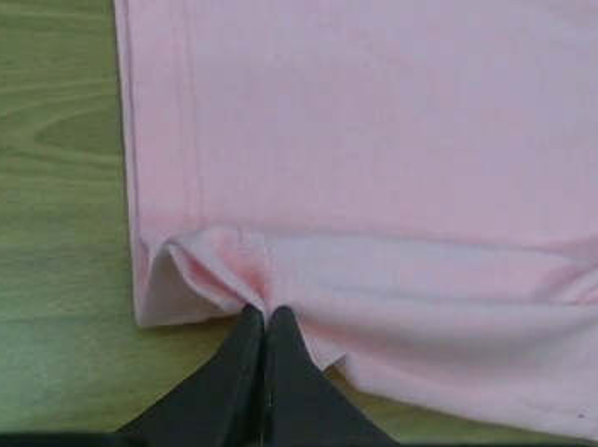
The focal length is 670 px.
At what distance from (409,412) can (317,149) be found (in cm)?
10.9

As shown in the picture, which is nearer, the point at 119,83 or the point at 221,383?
the point at 221,383

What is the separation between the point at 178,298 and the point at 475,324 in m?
0.11

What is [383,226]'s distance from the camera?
10.57 inches

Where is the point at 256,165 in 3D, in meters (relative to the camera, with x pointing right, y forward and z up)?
(-0.016, 0.258, 0.023)

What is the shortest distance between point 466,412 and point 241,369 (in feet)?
0.58

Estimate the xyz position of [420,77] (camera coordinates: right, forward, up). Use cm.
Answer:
(5.4, 29.3, 6.4)

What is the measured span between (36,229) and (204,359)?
73mm

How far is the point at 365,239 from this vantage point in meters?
0.26

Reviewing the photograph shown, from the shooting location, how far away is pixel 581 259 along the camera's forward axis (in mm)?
293

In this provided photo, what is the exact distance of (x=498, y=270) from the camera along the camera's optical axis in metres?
0.28

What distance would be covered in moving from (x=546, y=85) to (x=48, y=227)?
232 millimetres

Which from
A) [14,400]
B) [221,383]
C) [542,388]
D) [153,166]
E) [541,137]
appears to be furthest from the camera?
[541,137]

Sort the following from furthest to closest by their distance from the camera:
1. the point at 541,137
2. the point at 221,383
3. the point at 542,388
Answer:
the point at 541,137, the point at 542,388, the point at 221,383

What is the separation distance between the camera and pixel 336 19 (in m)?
0.29

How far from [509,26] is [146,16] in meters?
0.17

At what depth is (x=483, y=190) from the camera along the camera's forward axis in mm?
288

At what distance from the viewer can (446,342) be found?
0.25 meters

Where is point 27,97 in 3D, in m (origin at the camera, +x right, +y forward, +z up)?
(-0.097, 0.236, 0.045)

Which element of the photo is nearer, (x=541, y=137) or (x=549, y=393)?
(x=549, y=393)

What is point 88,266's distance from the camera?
0.748ft

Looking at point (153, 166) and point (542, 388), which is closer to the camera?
point (153, 166)

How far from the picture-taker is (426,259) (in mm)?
266
